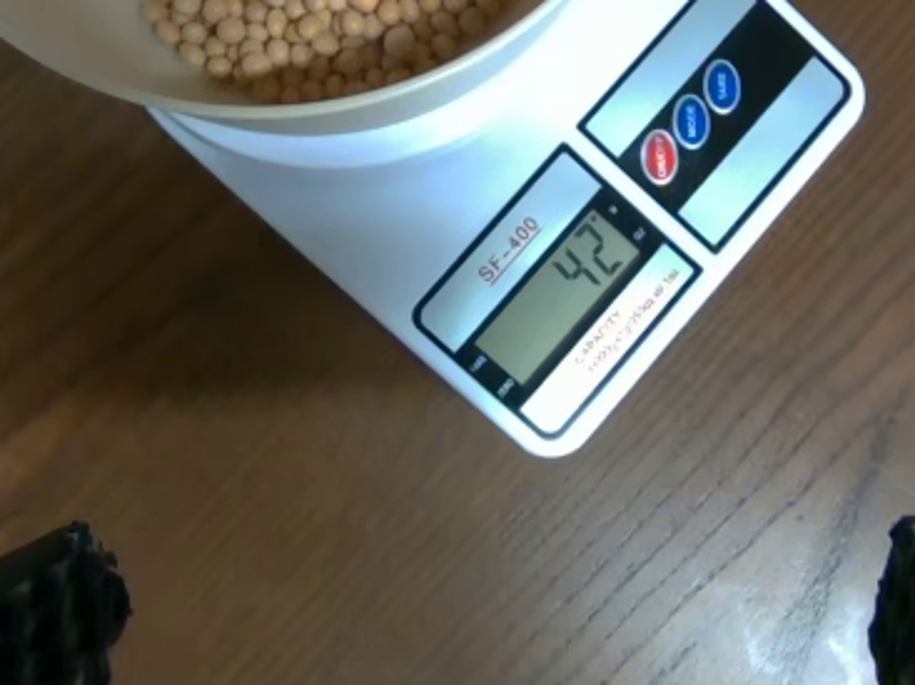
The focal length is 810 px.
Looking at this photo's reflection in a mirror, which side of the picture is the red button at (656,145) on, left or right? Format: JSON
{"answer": "left"}
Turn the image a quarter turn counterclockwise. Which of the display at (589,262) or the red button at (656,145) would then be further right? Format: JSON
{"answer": "the display"}
